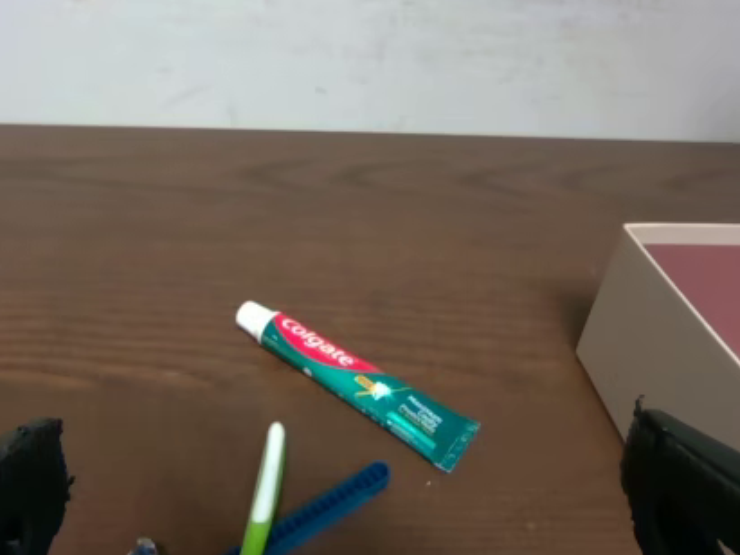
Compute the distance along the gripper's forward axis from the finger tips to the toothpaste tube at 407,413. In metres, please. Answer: 0.151 m
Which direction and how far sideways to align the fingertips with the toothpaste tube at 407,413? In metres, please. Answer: right: 0.037 m
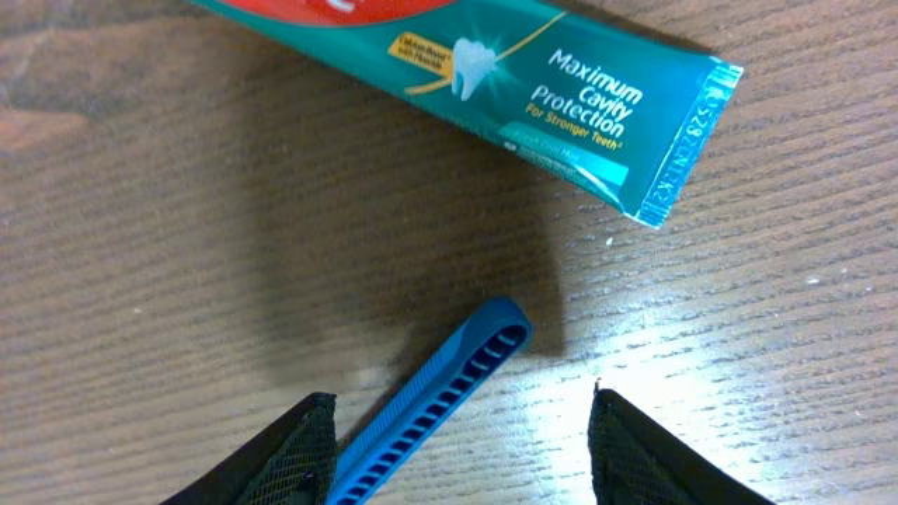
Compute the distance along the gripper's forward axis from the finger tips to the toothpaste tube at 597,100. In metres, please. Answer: 0.020 m
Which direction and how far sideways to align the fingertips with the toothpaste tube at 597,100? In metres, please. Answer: right: 0.029 m
